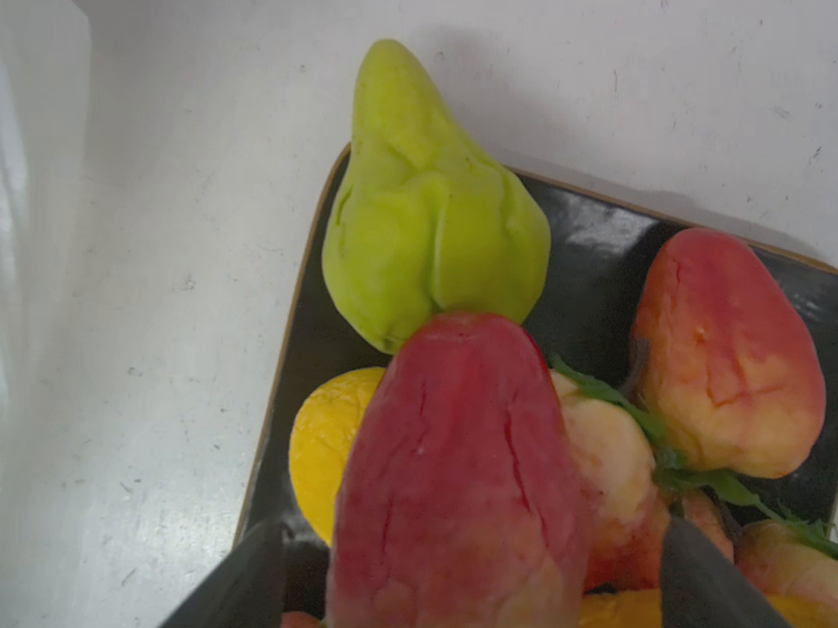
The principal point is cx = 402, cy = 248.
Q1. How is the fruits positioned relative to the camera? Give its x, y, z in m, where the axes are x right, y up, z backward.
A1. (0.088, -0.028, -0.145)

